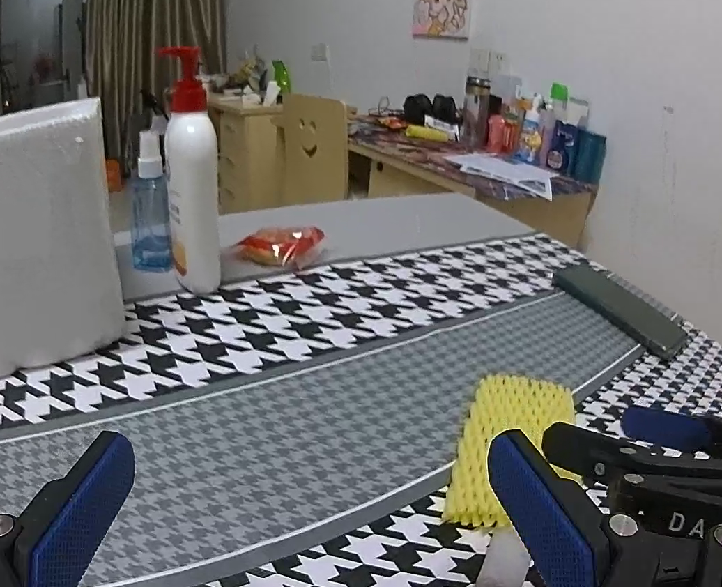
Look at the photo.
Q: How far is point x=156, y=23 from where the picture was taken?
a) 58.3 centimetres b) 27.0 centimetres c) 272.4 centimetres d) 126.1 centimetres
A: c)
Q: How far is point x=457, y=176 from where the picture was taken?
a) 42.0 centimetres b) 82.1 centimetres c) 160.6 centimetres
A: b)
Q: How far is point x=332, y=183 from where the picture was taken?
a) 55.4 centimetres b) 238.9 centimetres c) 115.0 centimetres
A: c)
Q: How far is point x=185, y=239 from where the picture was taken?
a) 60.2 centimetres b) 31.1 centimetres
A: b)
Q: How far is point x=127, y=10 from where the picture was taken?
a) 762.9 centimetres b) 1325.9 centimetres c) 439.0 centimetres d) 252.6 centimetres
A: d)
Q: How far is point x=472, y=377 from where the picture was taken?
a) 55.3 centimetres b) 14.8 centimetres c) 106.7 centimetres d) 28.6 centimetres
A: d)
